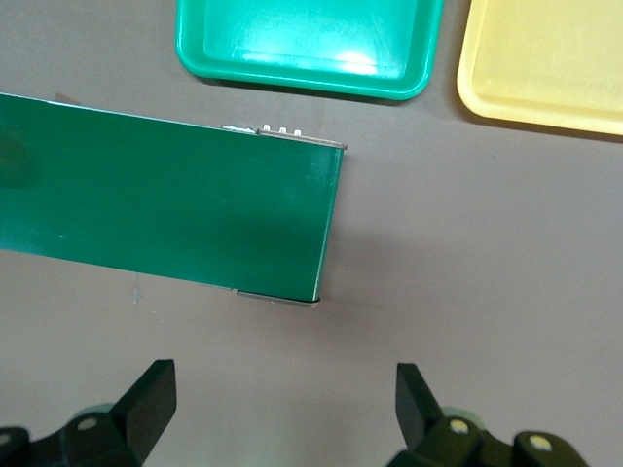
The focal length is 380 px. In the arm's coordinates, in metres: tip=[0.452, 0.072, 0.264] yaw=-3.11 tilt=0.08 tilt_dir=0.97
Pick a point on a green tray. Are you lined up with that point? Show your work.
Green tray: pixel (371, 48)
Going straight down, the gripper lands at: (310, 259)
Error right in the picture ≈ 0.061 m
Error up in the picture ≈ 0.205 m
Picture right, in the arm's axes = (cos(yaw), sin(yaw)) = (cos(-3.11), sin(-3.11)) = (-1.000, -0.032)
Picture up, in the arm's axes = (-sin(yaw), cos(yaw)) = (0.032, -1.000)
Move = error right * picture right + error up * picture up = 0.061 * (-1.000, -0.032) + 0.205 * (0.032, -1.000) = (-0.054, -0.207) m
Goal = tip + move = (0.452, 0.072) + (-0.054, -0.207) = (0.398, -0.135) m
Length of the move = sqrt((-0.054)^2 + (-0.207)^2) = 0.214 m
Lined up (within 0.02 m)? 0.214 >= 0.02, so no
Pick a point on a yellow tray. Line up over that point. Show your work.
Yellow tray: pixel (541, 60)
Going straight down, the gripper lands at: (310, 259)
Error right in the picture ≈ 0.230 m
Error up in the picture ≈ 0.191 m
Picture right, in the arm's axes = (cos(yaw), sin(yaw)) = (cos(-3.11), sin(-3.11)) = (-1.000, -0.032)
Picture up, in the arm's axes = (-sin(yaw), cos(yaw)) = (0.032, -1.000)
Move = error right * picture right + error up * picture up = 0.230 * (-1.000, -0.032) + 0.191 * (0.032, -1.000) = (-0.224, -0.198) m
Goal = tip + move = (0.452, 0.072) + (-0.224, -0.198) = (0.228, -0.126) m
Length of the move = sqrt((-0.224)^2 + (-0.198)^2) = 0.299 m
Lined up before moving (within 0.02 m)? 0.299 >= 0.02, so no
